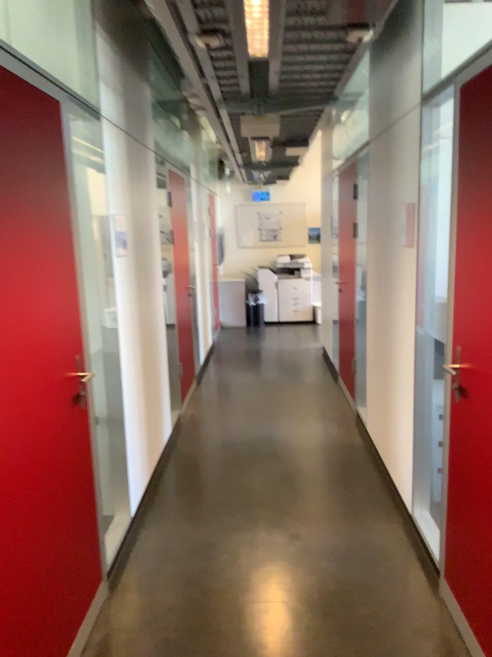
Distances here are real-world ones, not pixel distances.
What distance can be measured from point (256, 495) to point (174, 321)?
4.38 feet

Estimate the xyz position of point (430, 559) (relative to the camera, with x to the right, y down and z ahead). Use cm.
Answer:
(91, 116, 264)

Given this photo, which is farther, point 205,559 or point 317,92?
point 317,92

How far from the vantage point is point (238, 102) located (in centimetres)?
301

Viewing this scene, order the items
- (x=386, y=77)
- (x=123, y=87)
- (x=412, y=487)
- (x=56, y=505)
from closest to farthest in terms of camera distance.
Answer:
(x=56, y=505) → (x=412, y=487) → (x=123, y=87) → (x=386, y=77)

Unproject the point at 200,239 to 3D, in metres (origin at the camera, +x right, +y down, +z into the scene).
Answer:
(-0.36, -0.66, 4.32)

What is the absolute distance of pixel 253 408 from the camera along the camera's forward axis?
493cm

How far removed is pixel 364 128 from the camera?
4172 millimetres

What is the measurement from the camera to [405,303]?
3.38 m

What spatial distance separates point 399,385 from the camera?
3314 mm

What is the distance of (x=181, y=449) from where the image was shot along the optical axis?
4.00m

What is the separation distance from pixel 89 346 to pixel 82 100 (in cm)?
100

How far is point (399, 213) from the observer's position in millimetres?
3285

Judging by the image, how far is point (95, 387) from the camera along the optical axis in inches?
85.4

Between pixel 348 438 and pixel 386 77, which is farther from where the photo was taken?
pixel 348 438

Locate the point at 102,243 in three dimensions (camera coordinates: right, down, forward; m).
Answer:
(-0.61, -0.33, 2.31)

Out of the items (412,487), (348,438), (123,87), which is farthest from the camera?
(348,438)

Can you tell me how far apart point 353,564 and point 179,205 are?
2.65m

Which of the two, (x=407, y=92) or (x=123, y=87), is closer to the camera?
(x=407, y=92)

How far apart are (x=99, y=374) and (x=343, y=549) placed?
59.2 inches

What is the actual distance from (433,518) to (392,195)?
1905mm

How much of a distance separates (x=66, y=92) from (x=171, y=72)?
1794 millimetres

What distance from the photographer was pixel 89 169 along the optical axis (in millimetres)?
2205
